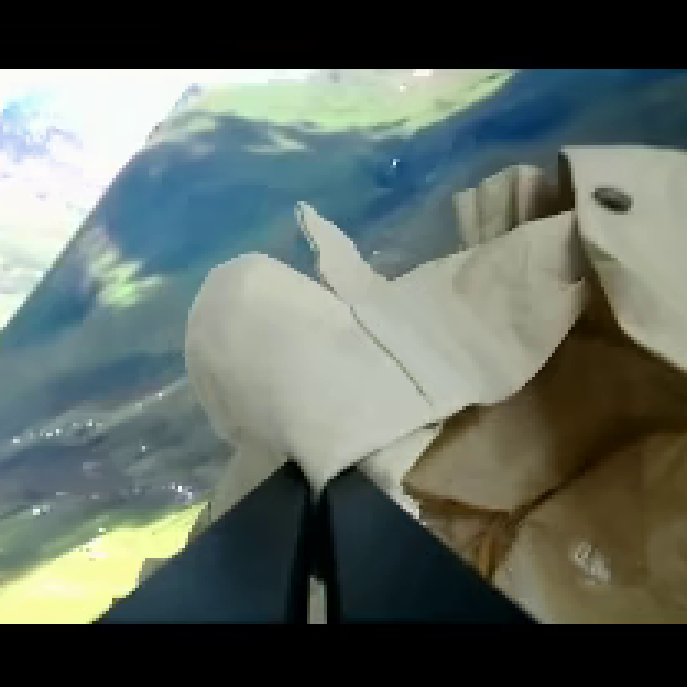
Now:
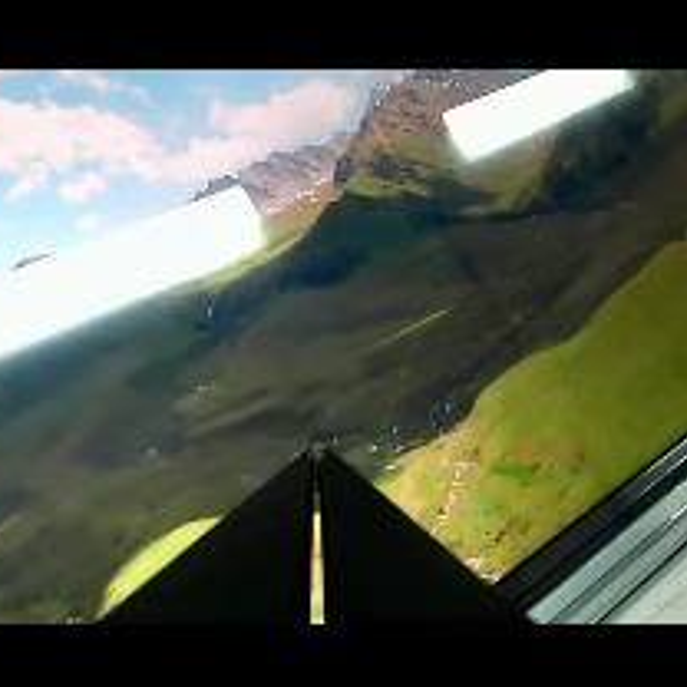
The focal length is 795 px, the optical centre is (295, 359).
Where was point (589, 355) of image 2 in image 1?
out of view
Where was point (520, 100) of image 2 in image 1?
out of view
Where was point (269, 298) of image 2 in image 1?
[463, 151]
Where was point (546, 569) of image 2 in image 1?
out of view
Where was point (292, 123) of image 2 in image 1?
out of view
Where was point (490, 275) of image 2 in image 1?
out of view
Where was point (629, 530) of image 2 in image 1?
out of view
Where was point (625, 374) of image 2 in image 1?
out of view
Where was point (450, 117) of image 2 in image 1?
out of view
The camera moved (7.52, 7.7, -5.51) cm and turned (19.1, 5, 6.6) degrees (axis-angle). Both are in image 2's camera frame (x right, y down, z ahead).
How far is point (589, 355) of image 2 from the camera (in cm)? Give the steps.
Same point in image 1: out of view, so can't triangulate
Estimated depth ~ 66.2 cm
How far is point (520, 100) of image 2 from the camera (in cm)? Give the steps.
Same point in image 1: out of view, so can't triangulate
Estimated depth ~ 71.9 cm
